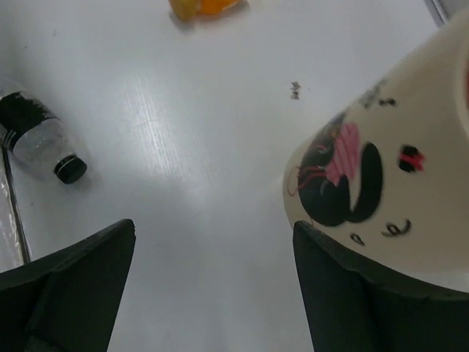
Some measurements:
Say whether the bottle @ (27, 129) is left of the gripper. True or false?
true
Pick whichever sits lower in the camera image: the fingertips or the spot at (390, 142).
In the camera image, the fingertips appear lower than the spot at (390, 142).
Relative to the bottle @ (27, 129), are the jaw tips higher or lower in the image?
In the image, the jaw tips appear lower than the bottle @ (27, 129).
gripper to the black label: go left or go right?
Measured against the claw, the black label lies left.
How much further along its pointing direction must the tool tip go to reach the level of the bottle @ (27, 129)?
The forward offset of the bottle @ (27, 129) from the gripper's fingertips along the approach axis is 0.174 m.
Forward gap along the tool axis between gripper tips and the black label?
The fingertips would draw even with the black label after a forward move of 0.184 m.
